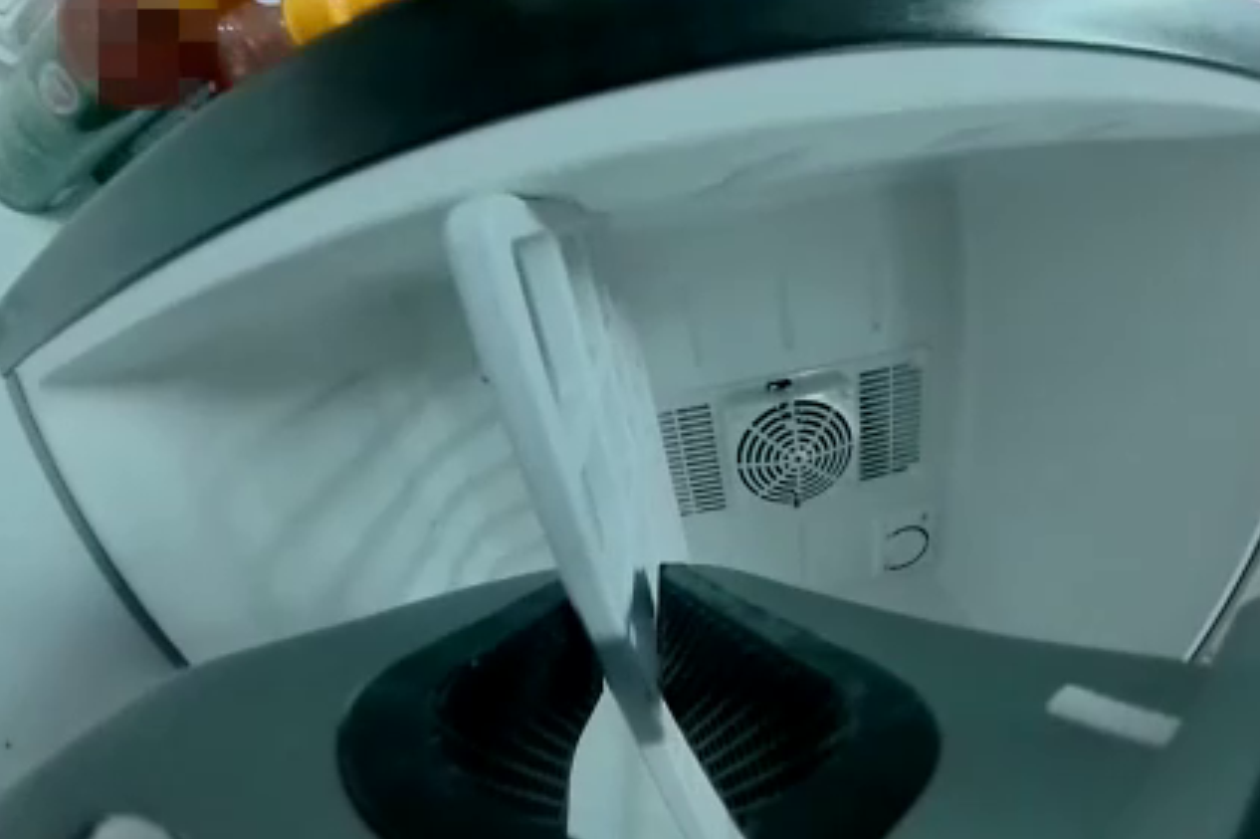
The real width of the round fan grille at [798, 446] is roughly 85 mm.
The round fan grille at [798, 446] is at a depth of 295 mm.
